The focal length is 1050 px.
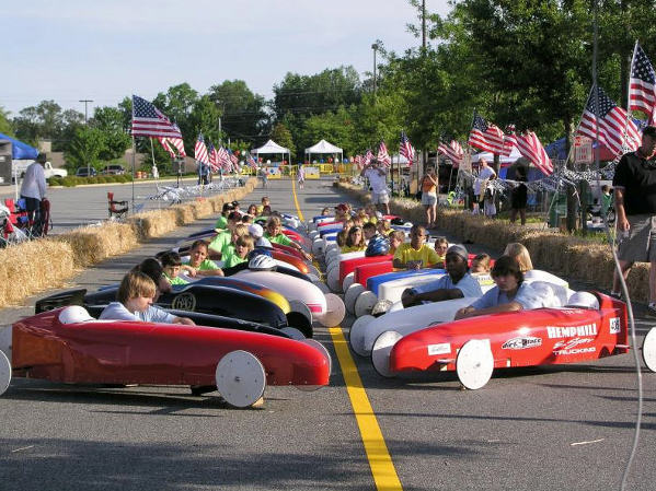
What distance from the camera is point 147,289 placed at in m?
7.96

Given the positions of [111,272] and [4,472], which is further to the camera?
[111,272]

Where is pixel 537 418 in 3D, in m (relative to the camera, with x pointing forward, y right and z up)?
(6.95, 1.39, -1.15)

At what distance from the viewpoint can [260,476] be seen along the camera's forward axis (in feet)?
18.1

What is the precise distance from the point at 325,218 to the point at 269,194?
127 ft

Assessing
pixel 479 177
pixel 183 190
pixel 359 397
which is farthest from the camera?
pixel 183 190

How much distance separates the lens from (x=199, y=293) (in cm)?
948

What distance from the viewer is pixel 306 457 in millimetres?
5930

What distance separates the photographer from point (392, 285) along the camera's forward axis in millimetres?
11656

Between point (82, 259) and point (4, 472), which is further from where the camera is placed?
point (82, 259)

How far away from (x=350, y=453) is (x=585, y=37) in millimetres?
19014

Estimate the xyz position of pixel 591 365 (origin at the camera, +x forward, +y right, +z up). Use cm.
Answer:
(905, 228, -104)

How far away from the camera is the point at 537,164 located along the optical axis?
24.4 meters

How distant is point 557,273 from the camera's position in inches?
670

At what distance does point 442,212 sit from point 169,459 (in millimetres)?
24157

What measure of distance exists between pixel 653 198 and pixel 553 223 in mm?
14646

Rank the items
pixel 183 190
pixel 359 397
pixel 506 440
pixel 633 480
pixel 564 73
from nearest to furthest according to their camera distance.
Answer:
pixel 633 480 → pixel 506 440 → pixel 359 397 → pixel 564 73 → pixel 183 190

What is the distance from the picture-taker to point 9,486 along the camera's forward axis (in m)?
5.35

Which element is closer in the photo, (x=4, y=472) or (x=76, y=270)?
(x=4, y=472)

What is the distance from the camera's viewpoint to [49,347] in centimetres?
778

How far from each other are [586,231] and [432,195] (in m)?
6.92

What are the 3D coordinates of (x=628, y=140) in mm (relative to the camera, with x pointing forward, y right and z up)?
(20934, 5995, 2100)

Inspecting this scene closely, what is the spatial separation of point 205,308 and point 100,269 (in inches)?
385
